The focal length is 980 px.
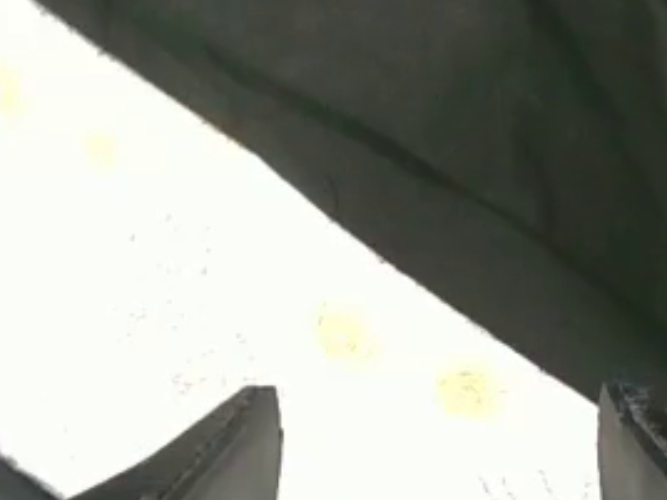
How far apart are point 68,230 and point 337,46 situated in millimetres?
116

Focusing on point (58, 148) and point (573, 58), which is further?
point (58, 148)

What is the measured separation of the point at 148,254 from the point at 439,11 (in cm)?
12.7

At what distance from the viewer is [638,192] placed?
270 millimetres

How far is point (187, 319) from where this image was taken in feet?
1.09

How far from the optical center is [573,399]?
0.29m

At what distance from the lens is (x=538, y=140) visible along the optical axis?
27.8 cm

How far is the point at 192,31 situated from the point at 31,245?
0.317 feet

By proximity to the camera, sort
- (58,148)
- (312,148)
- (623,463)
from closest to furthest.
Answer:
(623,463) → (312,148) → (58,148)

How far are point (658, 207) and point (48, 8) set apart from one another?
208mm

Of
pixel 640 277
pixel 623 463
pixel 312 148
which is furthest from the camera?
pixel 312 148

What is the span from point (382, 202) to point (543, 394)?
76 mm

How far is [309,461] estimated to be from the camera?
0.32 m

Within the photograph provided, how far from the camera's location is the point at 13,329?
14.07 inches

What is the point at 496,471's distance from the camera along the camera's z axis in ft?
0.98

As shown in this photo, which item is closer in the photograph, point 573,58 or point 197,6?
point 573,58

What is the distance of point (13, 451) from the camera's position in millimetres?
363

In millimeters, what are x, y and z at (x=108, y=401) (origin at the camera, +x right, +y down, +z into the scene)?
(-77, 53, 347)

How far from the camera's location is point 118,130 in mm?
335

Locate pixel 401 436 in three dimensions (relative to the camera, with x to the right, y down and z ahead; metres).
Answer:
(0.022, 0.059, 0.309)

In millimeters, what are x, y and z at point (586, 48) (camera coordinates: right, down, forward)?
(71, -57, 271)

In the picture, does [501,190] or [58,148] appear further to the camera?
[58,148]

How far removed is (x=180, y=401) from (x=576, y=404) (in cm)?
13.3
